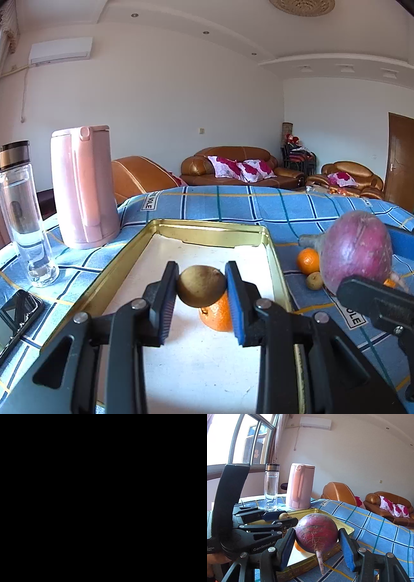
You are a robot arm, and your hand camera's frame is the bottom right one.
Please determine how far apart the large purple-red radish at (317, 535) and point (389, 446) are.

~341.4 centimetres

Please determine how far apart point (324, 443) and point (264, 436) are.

~148.2 centimetres

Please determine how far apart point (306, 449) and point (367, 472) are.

~169.8 centimetres

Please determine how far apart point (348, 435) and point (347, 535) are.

~281.4 centimetres

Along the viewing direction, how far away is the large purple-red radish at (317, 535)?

~9.5 centimetres

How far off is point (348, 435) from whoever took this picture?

~211.4 centimetres

